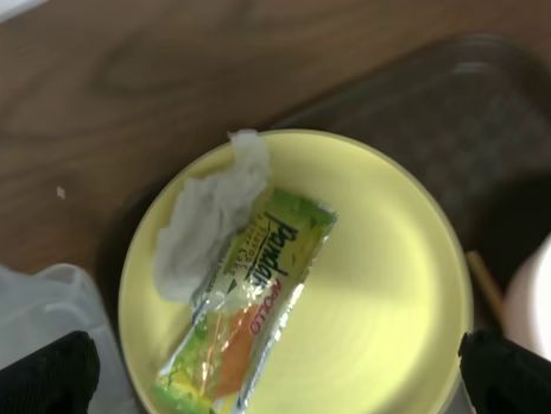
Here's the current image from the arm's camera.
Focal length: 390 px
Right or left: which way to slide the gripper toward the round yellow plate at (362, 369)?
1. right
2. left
1.
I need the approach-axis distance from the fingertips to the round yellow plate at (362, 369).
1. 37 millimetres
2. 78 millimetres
2.
